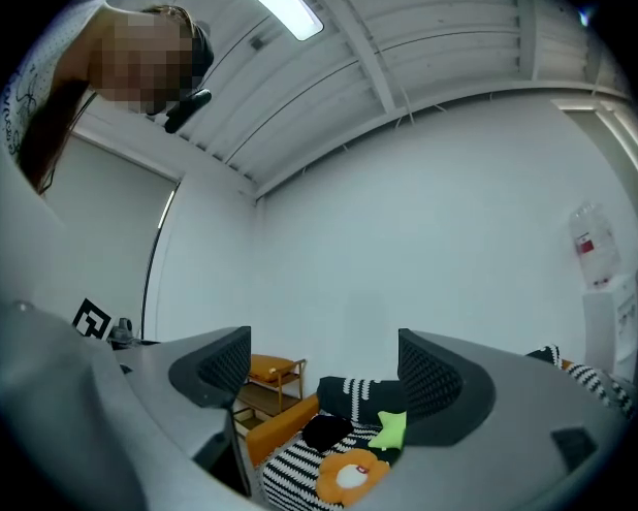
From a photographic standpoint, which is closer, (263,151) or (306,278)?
(306,278)

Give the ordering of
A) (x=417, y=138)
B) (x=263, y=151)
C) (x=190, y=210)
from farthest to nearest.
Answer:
(x=263, y=151)
(x=190, y=210)
(x=417, y=138)

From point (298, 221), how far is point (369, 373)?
142.5cm

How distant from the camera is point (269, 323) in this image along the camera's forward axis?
1423 mm

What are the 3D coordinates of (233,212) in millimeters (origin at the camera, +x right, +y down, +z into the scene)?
(-996, -507, 1664)

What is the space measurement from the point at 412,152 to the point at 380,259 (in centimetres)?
96.7

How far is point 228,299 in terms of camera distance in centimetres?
138.1

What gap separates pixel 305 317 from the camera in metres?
1.228

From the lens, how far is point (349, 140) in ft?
4.802

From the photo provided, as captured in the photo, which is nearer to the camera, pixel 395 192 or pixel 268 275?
pixel 395 192

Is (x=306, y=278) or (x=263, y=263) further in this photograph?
(x=263, y=263)

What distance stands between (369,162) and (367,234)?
0.725 m

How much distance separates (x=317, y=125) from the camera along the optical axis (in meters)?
1.310

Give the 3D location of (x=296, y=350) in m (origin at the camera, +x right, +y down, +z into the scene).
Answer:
(-0.185, 0.793, 1.184)

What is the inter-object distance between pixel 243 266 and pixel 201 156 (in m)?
1.369

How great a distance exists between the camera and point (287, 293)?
4.596 ft

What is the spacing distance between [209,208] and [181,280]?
791 mm

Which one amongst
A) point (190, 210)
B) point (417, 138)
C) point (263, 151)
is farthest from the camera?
point (263, 151)

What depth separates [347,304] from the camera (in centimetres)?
106.8

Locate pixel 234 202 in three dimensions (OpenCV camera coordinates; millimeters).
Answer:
(-1013, -634, 1700)

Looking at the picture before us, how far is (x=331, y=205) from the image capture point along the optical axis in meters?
1.381

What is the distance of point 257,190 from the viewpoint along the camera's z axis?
6.262ft

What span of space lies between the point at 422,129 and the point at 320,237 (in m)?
1.397
